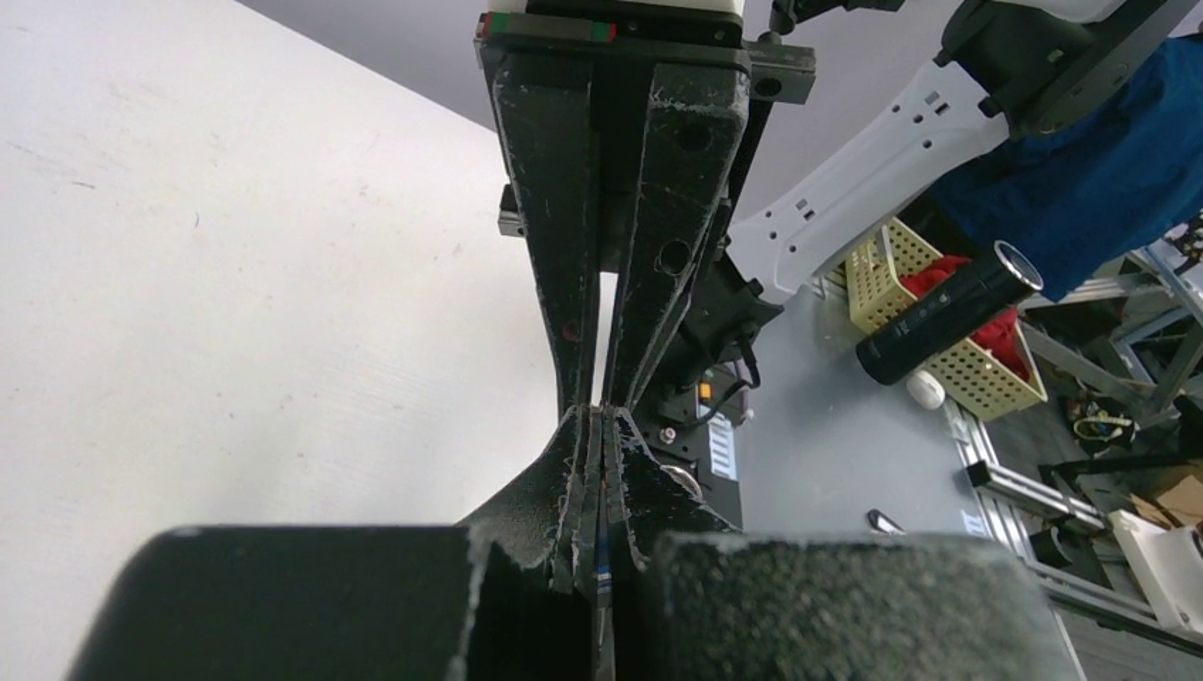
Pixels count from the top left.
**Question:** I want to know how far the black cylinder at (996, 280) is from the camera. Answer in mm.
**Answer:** The depth is 667 millimeters.

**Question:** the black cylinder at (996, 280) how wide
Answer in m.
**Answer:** Close to 0.069 meters.

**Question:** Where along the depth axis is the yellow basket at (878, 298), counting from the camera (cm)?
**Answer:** The camera is 80.3 centimeters from the yellow basket at (878, 298).

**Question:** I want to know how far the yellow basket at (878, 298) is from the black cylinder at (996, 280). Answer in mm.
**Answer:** Somewhere around 154 millimeters.

